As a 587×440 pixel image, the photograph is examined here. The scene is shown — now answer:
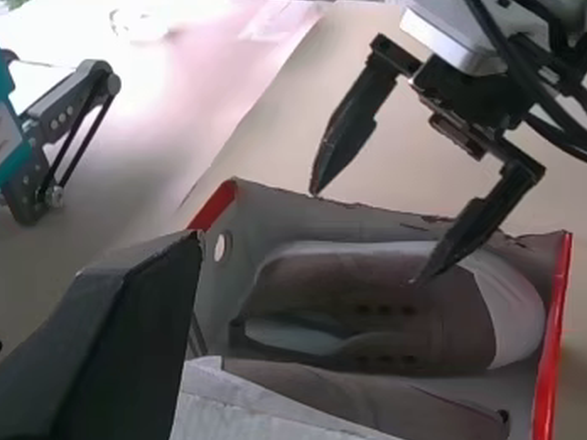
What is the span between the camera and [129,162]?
548 millimetres

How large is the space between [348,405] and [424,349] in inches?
2.72

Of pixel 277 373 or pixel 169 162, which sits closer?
pixel 277 373

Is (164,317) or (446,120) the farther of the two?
(446,120)

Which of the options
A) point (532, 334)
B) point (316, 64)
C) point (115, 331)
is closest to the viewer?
point (115, 331)

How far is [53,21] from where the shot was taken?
0.780 m

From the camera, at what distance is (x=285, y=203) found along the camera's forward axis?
37.0 cm

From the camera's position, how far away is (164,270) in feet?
0.293

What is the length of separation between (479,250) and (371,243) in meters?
0.061

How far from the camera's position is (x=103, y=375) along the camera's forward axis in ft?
0.231

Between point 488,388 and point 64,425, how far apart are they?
311mm

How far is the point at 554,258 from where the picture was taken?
32.4 cm

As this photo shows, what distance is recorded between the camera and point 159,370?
0.086 meters

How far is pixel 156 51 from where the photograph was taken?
2.296ft

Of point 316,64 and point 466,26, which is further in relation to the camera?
point 316,64

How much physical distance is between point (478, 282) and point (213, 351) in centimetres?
15.0

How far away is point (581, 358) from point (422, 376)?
0.308ft

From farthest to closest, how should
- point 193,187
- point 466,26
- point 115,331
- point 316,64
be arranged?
point 316,64
point 193,187
point 466,26
point 115,331

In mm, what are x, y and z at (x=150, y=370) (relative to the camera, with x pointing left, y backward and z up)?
(17, -83, -18)

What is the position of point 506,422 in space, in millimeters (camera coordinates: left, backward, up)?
(-99, -299, -94)

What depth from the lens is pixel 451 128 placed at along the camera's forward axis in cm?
31.7

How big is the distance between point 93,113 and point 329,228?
253 mm

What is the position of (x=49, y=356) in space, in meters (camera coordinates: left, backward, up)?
(0.024, -0.069, -0.014)
